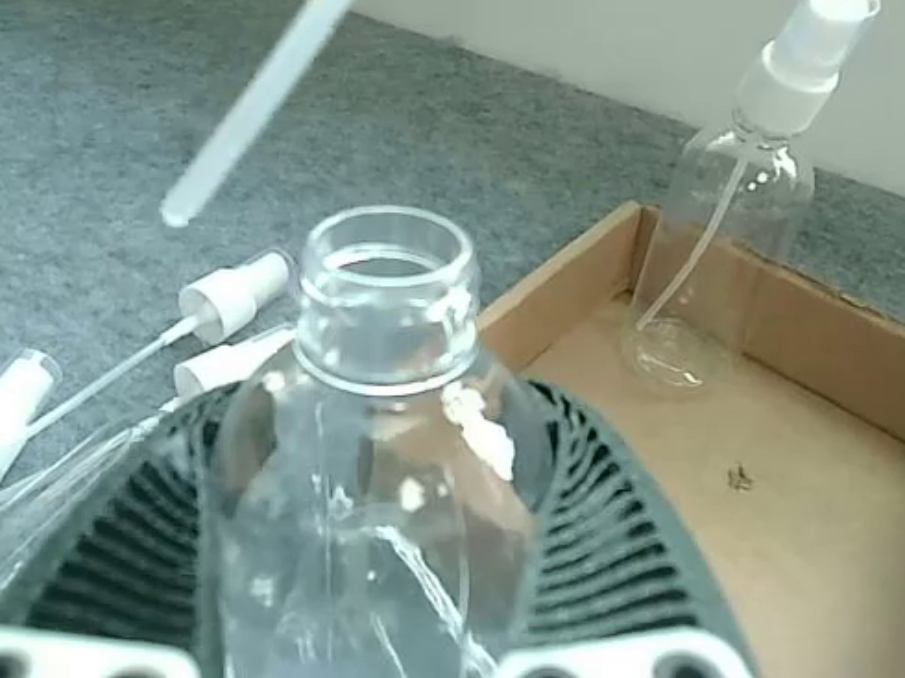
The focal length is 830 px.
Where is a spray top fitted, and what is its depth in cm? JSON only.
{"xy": [784, 95], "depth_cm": 22.9}
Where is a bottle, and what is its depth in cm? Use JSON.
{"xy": [741, 189], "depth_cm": 25.1}
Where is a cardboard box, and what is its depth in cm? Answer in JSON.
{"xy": [848, 547], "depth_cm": 25.1}
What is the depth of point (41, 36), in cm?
46.4
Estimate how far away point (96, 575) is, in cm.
8.3
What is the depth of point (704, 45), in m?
0.435
